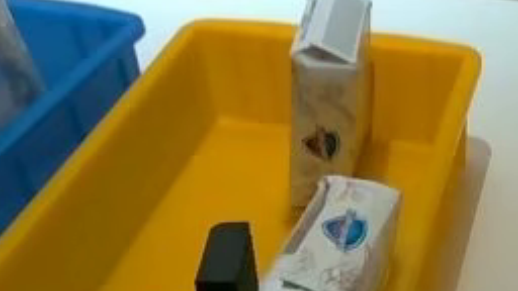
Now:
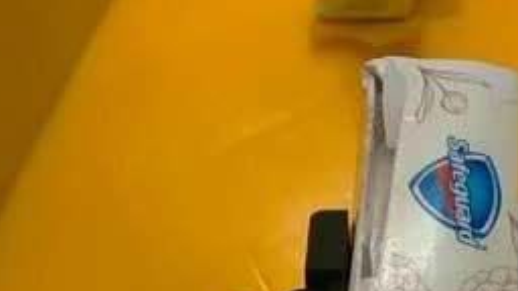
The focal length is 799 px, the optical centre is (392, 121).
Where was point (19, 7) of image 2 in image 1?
[104, 184]
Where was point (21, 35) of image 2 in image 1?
[103, 202]
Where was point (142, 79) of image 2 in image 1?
[172, 241]
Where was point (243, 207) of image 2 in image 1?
out of view
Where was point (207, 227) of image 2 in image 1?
out of view
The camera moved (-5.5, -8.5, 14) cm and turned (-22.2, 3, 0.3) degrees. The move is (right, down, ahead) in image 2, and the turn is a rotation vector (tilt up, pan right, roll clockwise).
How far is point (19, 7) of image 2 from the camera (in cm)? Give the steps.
In image 1: (104, 184)
Lens distortion: small
Without the rotation = (104, 184) rotated by (22.2, -3, -0.3) degrees = (40, -134)
Disparity in y = -134 - 7 = -141 px
Pixels from centre = -134 - 121 = -255 px
Depth = (focal length * move down - pixels from centre * move ahead) / disparity = (799 * (-8.5) - (-255) * 14) / (-141) = (-6791.5 - (-3570)) / (-141) = -3221.5 / (-141) = 22.8 cm
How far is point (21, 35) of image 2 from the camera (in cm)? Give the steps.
In image 1: (103, 202)
Lens distortion: small
Without the rotation = (103, 202) rotated by (22.2, -3, -0.3) degrees = (42, -114)
Disparity in y = -114 - 35 = -149 px
Pixels from centre = -114 - 121 = -235 px
Depth = (focal length * move down - pixels from centre * move ahead) / disparity = (799 * (-8.5) - (-235) * 14) / (-149) = (-6791.5 - (-3290)) / (-149) = -3501.5 / (-149) = 23.5 cm
